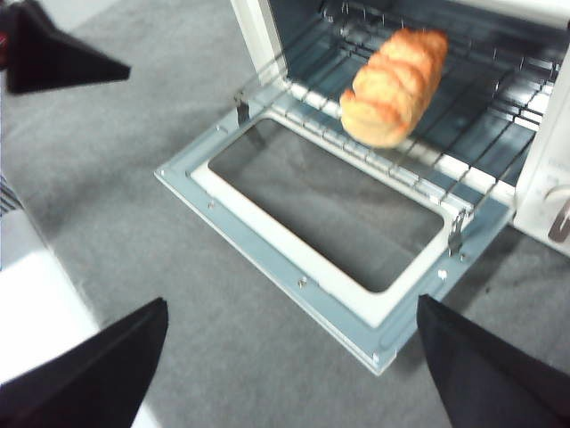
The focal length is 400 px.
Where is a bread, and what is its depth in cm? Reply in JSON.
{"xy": [388, 98], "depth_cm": 29.1}
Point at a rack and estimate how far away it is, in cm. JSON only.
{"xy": [450, 169], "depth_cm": 33.2}
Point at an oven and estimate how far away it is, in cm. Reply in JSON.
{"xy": [359, 229], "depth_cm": 37.4}
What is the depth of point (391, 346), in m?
0.274
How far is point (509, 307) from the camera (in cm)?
31.0
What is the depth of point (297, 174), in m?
0.425
